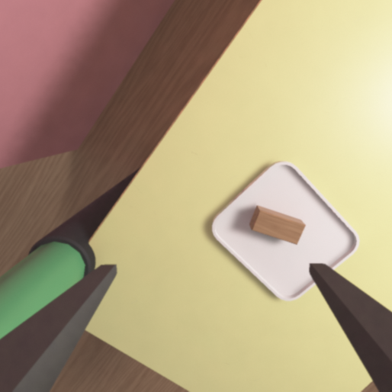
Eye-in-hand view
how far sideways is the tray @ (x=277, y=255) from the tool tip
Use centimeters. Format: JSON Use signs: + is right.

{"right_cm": 9.7}

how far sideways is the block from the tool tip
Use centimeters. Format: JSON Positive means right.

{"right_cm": 8.8}

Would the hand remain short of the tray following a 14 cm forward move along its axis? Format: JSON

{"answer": true}

